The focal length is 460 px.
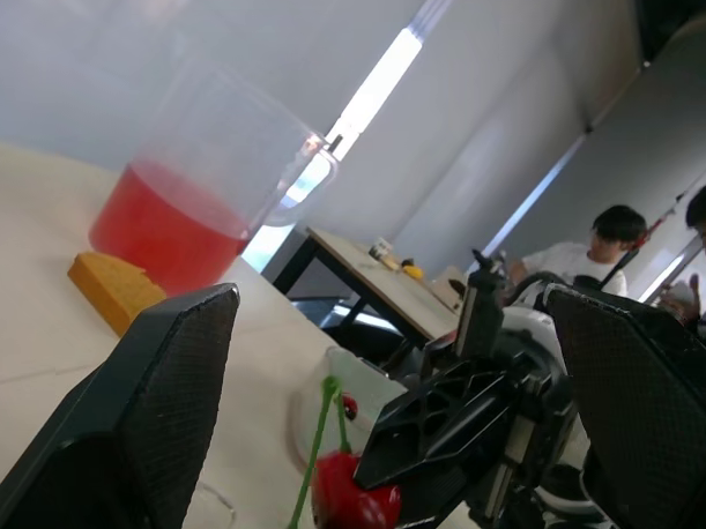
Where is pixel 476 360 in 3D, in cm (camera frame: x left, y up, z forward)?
(-4.3, -3.4, 15.8)

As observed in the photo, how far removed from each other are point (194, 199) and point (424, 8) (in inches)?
49.08

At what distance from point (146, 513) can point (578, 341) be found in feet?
0.266

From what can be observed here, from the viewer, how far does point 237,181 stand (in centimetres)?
52.3

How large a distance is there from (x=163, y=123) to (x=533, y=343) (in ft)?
1.547

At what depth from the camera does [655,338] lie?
0.069m

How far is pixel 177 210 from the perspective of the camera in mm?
494

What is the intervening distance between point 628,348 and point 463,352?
90mm

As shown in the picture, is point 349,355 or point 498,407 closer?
point 498,407

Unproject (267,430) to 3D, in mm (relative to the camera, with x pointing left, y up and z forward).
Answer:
(82, -160, 438)

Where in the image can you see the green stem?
[318, 449]

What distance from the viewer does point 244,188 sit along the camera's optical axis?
534 millimetres

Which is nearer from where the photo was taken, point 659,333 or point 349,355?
point 659,333

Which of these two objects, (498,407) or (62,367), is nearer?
(498,407)

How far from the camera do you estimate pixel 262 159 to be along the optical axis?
1.753ft

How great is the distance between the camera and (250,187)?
539 mm

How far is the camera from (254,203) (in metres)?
0.557

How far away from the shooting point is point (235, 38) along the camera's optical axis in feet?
3.067
